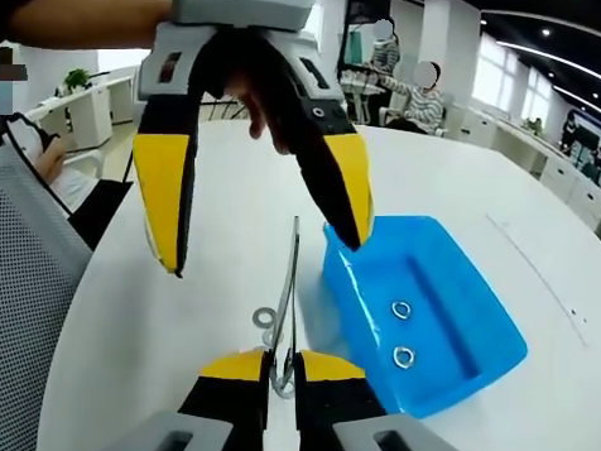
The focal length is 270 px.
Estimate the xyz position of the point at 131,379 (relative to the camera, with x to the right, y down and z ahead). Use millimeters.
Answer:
(-116, 107, 136)

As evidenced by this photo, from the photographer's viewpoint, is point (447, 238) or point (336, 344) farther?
point (447, 238)

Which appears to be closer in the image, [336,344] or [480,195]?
[336,344]

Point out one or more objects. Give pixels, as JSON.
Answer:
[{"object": "tweezers", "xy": [288, 289]}]

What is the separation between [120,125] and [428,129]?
12.978 feet

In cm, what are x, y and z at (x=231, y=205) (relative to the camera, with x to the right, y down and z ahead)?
(-8.5, -2.5, 32.4)

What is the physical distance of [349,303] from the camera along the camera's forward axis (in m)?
0.181

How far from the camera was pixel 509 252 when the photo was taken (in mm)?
309

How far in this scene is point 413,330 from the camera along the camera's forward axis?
0.651 feet

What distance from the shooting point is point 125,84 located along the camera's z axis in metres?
2.829

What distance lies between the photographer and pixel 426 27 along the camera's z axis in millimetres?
2965

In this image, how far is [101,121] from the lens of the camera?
7.864ft

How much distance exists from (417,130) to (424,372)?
2.143 meters

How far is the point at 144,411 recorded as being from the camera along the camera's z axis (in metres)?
0.120

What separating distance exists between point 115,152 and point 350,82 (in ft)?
7.977

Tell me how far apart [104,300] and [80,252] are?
7.9 cm

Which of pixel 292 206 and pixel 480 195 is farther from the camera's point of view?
pixel 480 195

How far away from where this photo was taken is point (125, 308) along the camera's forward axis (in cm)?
18.1
